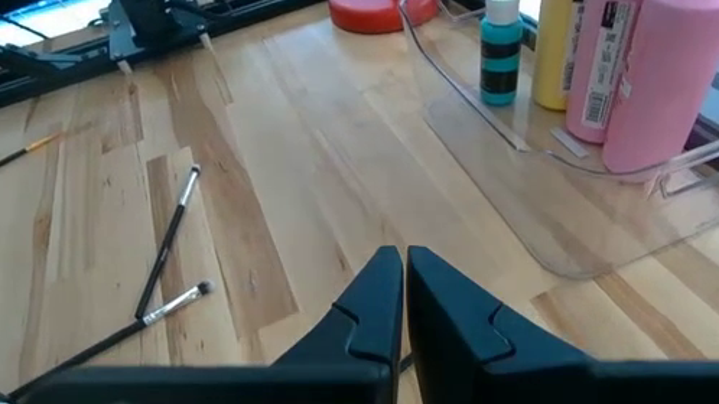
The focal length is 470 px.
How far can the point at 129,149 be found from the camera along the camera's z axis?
47.5 cm

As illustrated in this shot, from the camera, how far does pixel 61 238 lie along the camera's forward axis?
0.400 metres

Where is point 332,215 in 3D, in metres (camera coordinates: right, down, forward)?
(-0.021, 0.010, 0.370)

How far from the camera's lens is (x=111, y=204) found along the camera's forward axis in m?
0.421

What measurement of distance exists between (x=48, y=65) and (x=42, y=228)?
0.274 metres

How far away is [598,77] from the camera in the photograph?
0.329m

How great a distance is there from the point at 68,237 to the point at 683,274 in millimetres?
464

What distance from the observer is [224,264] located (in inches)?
13.92

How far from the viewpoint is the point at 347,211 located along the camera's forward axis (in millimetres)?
371

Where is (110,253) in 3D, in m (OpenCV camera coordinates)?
(-0.201, 0.041, 0.379)

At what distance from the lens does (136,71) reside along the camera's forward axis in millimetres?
591

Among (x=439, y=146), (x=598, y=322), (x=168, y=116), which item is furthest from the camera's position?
(x=168, y=116)

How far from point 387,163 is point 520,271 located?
146mm

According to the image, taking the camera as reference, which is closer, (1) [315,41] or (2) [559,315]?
(2) [559,315]

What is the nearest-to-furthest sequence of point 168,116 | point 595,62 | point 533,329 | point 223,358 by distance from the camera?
point 533,329
point 223,358
point 595,62
point 168,116

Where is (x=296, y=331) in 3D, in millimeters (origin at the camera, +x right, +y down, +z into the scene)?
(-40, 83, 307)

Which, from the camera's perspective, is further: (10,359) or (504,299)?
(10,359)

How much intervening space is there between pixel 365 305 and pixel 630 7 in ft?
0.998

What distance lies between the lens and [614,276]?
0.975 ft

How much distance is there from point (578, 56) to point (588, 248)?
14.3cm

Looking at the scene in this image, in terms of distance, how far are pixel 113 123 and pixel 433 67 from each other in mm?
358

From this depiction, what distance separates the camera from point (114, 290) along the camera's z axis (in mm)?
353
